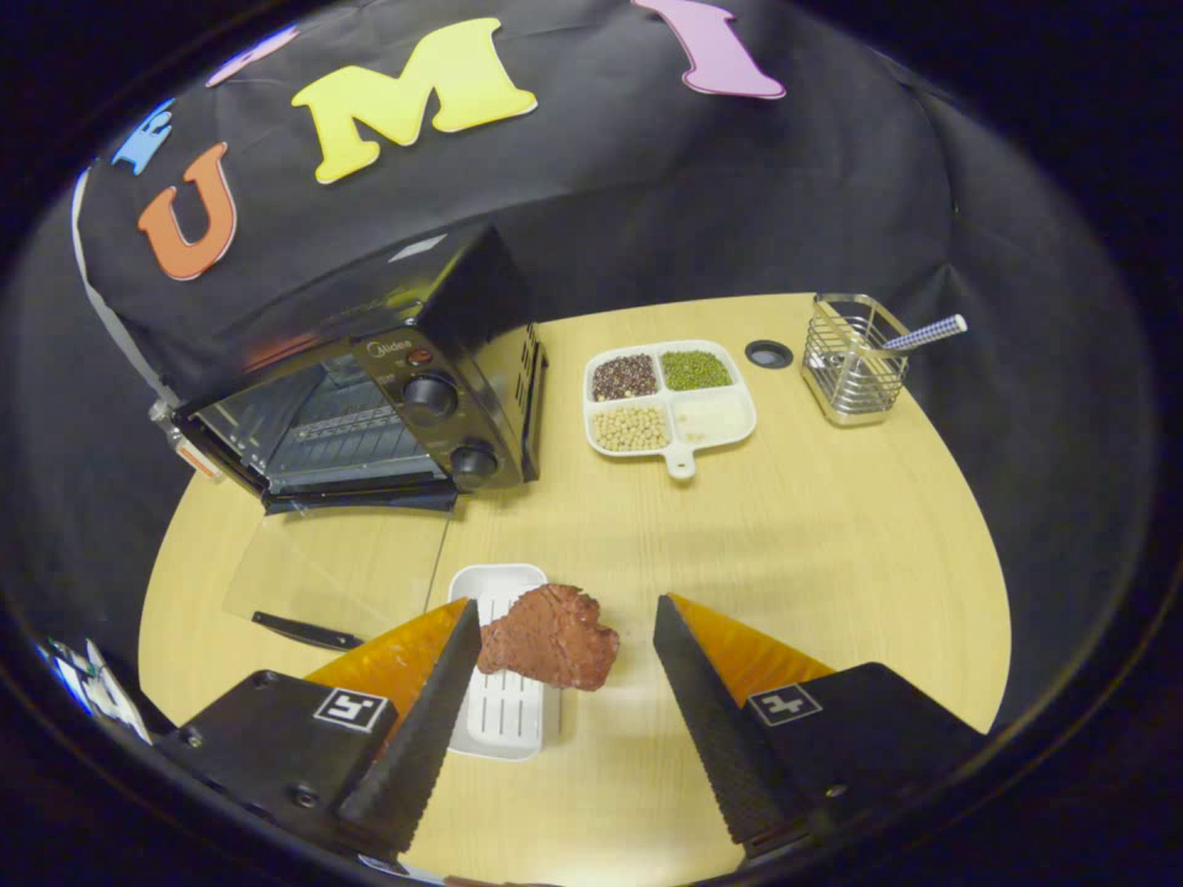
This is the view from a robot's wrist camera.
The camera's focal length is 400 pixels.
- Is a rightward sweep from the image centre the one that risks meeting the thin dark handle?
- No
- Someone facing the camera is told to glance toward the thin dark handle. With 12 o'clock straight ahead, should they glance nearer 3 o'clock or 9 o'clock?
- 3 o'clock
